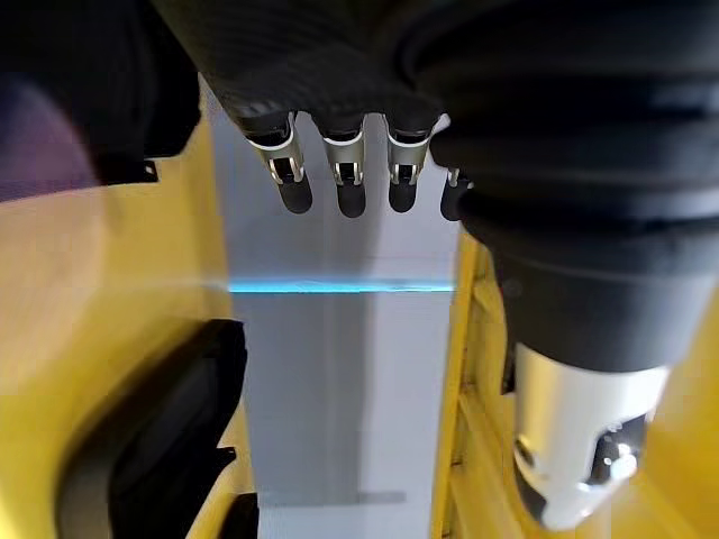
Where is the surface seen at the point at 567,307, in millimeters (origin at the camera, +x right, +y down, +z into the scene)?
(34, 3, 60)

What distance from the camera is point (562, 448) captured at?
6.8 centimetres

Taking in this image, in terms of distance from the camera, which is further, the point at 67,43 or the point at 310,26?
the point at 67,43

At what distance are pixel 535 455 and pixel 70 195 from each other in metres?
0.211

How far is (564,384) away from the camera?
6.4 cm

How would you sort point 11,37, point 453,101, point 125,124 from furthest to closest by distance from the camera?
point 125,124
point 11,37
point 453,101

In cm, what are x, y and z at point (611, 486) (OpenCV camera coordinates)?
(4.7, 3.8, 6.8)

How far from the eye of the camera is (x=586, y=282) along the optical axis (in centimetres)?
5.6

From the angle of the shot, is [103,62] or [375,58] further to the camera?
[103,62]

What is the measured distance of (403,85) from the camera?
6.8 centimetres

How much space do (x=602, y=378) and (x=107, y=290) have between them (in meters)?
0.237

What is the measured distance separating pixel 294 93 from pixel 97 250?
0.170 meters

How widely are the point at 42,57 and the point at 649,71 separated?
7.96 inches

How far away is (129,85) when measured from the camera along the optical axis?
0.547 feet

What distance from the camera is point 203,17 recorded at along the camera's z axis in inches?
2.68

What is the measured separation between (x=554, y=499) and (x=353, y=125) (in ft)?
0.462

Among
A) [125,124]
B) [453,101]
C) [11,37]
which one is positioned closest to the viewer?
[453,101]

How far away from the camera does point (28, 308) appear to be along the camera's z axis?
147mm

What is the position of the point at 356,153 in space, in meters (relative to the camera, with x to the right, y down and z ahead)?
(-0.005, -0.067, 0.171)

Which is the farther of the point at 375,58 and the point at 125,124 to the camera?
the point at 125,124

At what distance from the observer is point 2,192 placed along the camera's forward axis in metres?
0.136

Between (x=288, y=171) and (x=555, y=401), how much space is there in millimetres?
134

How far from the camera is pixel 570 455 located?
0.068 meters
